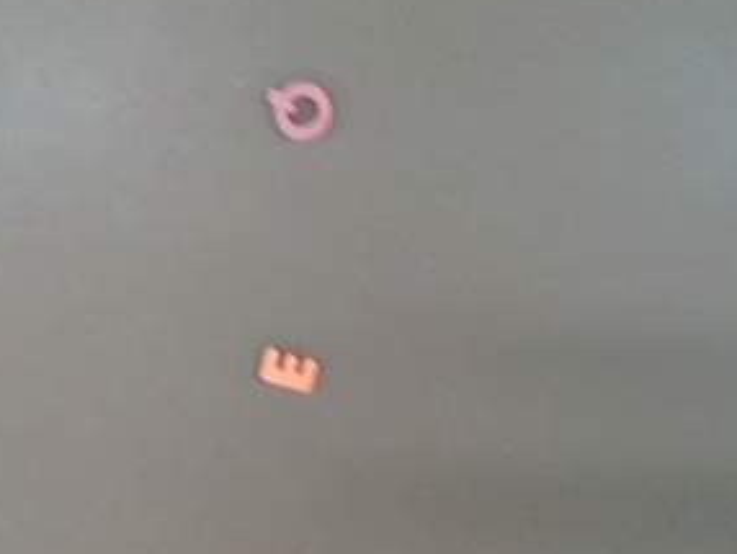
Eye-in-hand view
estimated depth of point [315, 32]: 59.6 cm
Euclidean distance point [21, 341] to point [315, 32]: 25.8 cm
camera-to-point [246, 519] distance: 61.6 cm
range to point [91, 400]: 60.3 cm
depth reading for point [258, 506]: 61.6 cm
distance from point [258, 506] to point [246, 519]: 1.2 cm
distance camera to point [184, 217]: 59.9 cm
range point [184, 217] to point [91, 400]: 12.8 cm
